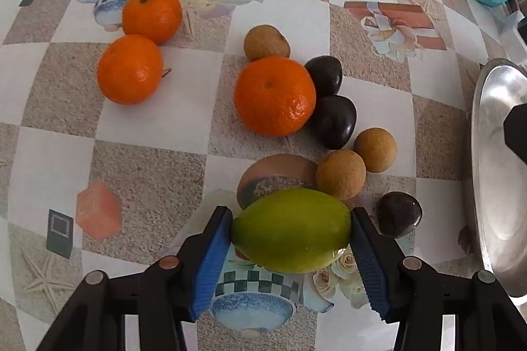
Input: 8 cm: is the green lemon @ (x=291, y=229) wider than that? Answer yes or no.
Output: No.
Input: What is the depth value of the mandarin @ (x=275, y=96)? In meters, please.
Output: Approximately 0.118 m.
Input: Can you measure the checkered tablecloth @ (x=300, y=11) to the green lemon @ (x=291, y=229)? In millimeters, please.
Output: About 145 mm apart.
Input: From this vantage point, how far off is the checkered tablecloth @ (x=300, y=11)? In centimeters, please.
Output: Its depth is about 17.1 cm.
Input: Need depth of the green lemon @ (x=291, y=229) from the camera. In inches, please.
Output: The green lemon @ (x=291, y=229) sits about 4.0 in away.
